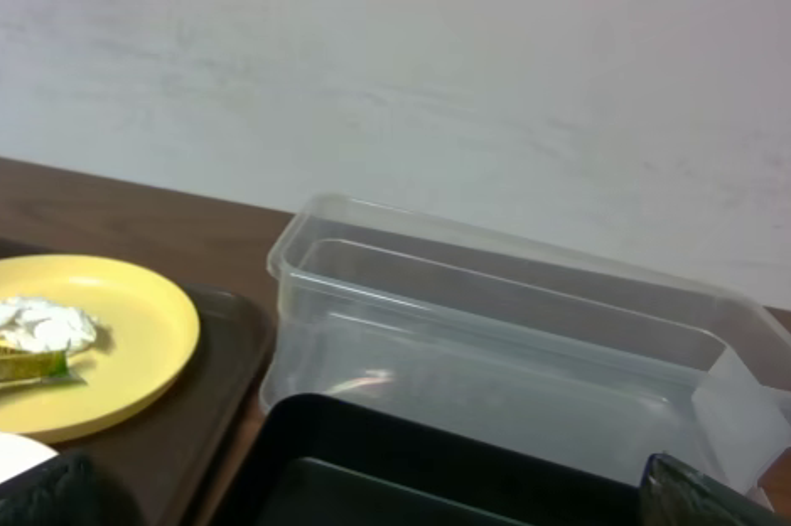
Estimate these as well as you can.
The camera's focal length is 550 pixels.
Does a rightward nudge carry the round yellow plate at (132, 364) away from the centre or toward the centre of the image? toward the centre
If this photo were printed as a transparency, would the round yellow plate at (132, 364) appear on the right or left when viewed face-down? right
